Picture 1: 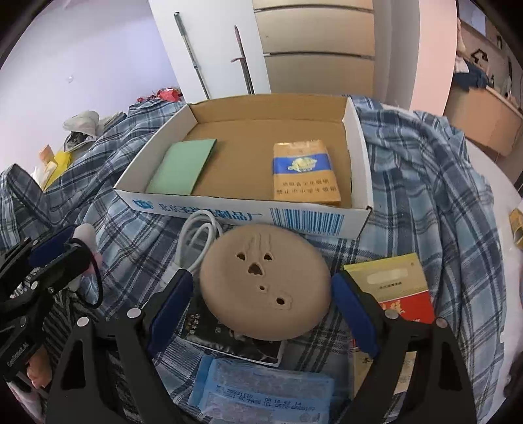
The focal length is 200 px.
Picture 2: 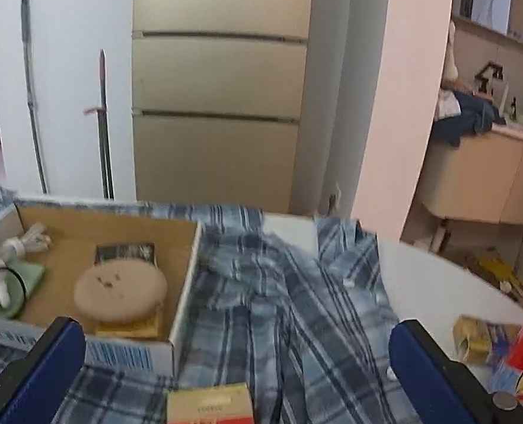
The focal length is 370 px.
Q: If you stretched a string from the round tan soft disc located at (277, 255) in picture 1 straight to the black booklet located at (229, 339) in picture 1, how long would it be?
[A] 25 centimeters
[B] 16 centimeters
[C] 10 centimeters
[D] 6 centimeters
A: D
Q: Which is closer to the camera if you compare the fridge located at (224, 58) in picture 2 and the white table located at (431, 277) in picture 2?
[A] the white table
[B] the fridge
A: A
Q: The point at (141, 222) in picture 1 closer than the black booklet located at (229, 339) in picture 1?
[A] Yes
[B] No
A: B
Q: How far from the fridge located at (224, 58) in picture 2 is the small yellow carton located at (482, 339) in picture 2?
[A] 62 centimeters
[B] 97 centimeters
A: B
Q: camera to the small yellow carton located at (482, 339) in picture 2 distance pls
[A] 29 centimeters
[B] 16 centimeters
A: A
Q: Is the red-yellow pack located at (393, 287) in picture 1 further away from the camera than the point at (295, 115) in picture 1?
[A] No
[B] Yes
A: A
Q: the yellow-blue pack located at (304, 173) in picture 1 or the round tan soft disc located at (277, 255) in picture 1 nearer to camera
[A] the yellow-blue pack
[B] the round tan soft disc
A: B
